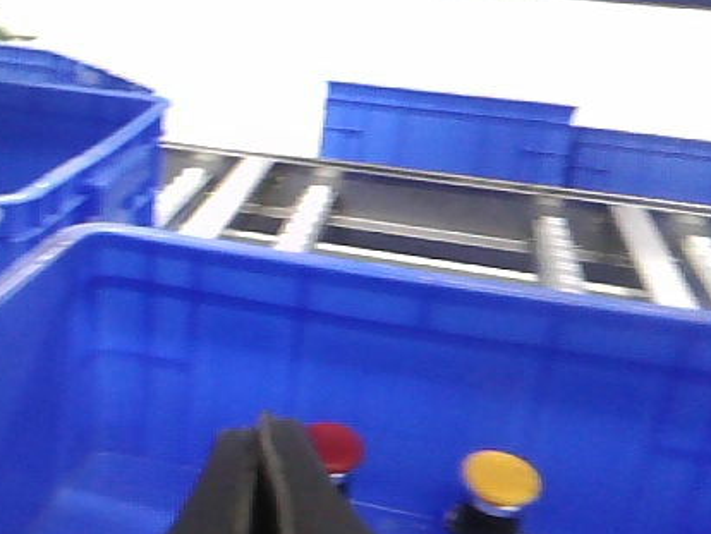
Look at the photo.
[request] Which direction would be a mistaken instruction for sliding from the yellow button located at column 498, row 478 over to the red button located at column 339, row 443 in this image, right or left?
[reply] Right
[request] After a 180-degree roll of the camera about its lens axis, is the yellow button located at column 498, row 478 pictured to the left or right of the red button located at column 339, row 443?
[reply] Left
